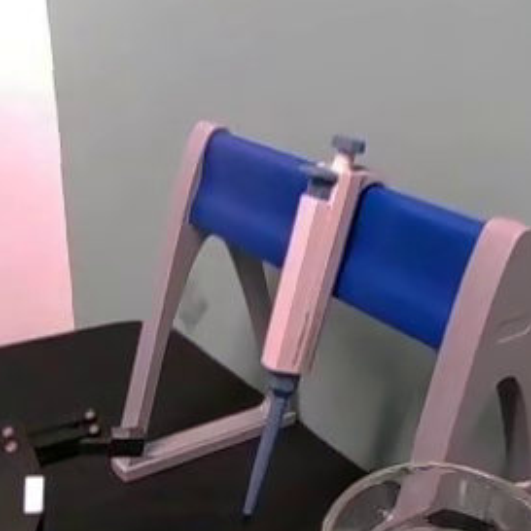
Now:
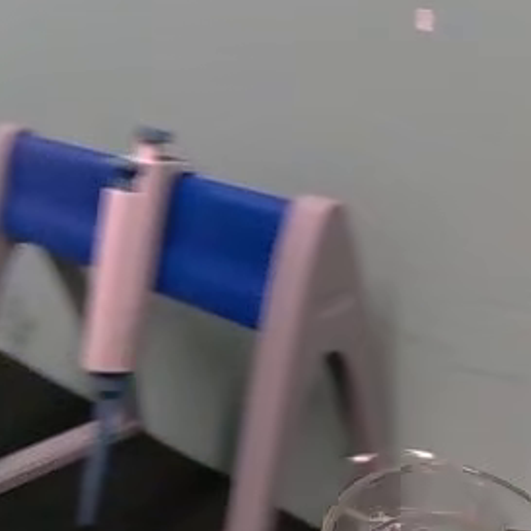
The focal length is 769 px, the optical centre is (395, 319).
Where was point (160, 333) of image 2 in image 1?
[328, 334]
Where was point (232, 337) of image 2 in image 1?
[397, 347]
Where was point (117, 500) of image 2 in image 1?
[272, 490]
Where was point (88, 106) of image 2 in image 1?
[279, 106]
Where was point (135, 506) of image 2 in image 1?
[288, 498]
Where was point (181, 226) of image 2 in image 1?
[367, 236]
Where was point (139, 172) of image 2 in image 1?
[333, 181]
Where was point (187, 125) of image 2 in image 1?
[374, 131]
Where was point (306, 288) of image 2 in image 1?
[490, 312]
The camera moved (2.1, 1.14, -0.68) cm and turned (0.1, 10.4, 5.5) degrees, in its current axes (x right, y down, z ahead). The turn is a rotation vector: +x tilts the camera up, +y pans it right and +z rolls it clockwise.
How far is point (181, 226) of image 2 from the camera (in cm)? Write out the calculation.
In image 1: (367, 236)
Lens distortion: small
With the camera's turn undone = (367, 236) rotated by (-0.1, -10.4, -5.5) degrees = (217, 245)
Shift in x = 217 - 181 = 36 px
Pixels from centre = 217 - 395 = -178 px
Depth = (focal length * move right - pixels from centre * move ahead) / shift = (769 * 2.1 - (-178) * (-0.68)) / 36 = (1614.9 - 121.04) / 36 = 1493.86 / 36 = 41.5 cm
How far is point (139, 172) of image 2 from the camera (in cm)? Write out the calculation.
In image 1: (333, 181)
Lens distortion: small
With the camera's turn undone = (333, 181) rotated by (-0.1, -10.4, -5.5) degrees = (176, 191)
Shift in x = 176 - 139 = 37 px
Pixels from centre = 176 - 395 = -219 px
Depth = (focal length * move right - pixels from centre * move ahead) / shift = (769 * 2.1 - (-219) * (-0.68)) / 37 = (1614.9 - 148.92) / 37 = 1465.98 / 37 = 39.6 cm
